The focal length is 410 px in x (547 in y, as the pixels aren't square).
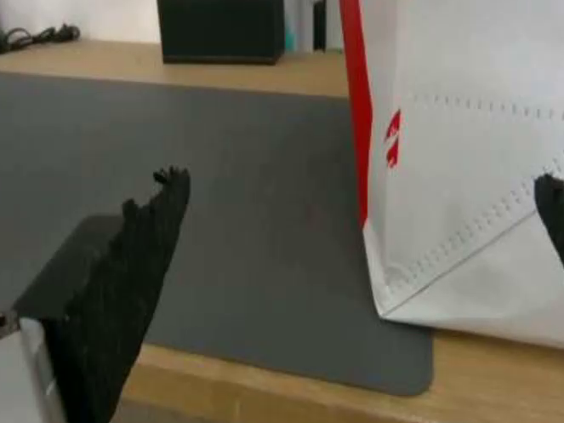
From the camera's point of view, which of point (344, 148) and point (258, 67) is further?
point (258, 67)

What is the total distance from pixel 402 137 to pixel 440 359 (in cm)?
9.3

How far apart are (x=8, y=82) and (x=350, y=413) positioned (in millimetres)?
687

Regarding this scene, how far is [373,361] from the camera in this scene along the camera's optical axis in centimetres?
22.2

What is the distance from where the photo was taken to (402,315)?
0.752 ft

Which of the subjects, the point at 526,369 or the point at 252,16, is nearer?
the point at 526,369

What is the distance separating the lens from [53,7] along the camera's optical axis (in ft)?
3.223

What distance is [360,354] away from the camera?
0.742 feet

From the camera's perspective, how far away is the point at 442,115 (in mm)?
190

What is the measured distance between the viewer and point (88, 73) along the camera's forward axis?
28.01 inches

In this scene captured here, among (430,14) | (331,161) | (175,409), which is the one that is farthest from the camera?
(331,161)

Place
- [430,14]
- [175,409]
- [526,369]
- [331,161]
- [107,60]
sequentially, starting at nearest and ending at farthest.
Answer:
[430,14]
[526,369]
[175,409]
[331,161]
[107,60]

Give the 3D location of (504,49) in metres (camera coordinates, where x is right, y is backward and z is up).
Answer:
(0.098, -0.170, 0.054)

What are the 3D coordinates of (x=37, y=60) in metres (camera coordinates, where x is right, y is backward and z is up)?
(-0.444, -0.802, 0.209)

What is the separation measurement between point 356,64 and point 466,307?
0.386 feet

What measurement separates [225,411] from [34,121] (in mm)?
432

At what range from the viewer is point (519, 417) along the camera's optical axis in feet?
0.626

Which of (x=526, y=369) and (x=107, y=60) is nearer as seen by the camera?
(x=526, y=369)

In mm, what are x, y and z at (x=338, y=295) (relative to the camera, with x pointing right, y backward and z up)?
(36, -262, -40)

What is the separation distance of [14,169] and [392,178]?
0.379 metres

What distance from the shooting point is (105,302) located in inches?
3.44

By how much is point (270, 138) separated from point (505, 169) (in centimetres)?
30.5

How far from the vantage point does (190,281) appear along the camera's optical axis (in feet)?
0.924
